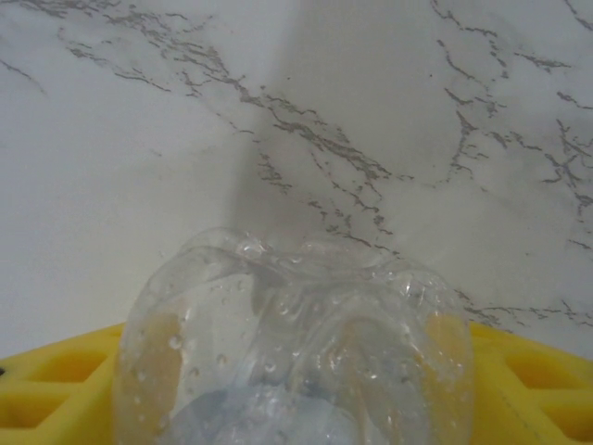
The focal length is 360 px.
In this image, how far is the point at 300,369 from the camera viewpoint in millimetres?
61

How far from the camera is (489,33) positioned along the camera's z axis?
10.1 centimetres

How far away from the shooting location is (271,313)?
67mm

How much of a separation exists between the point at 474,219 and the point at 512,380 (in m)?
0.052

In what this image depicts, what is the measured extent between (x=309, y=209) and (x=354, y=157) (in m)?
0.019

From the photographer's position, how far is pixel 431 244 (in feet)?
0.339

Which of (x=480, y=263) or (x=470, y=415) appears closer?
(x=470, y=415)

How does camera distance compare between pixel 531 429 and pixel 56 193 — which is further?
pixel 56 193

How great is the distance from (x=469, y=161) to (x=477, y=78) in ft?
0.077

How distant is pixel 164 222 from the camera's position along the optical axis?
0.100 m

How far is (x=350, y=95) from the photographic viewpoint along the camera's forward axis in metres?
0.100

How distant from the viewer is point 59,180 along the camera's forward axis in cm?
9.9

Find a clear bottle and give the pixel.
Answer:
(296, 324)

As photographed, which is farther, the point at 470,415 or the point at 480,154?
the point at 480,154

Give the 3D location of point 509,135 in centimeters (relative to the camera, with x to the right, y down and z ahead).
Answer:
(6.1, -2.4, 10.3)

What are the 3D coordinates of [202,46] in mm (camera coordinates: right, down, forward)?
(-25, -47, 98)

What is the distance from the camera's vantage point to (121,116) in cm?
9.8

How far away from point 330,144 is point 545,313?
80mm
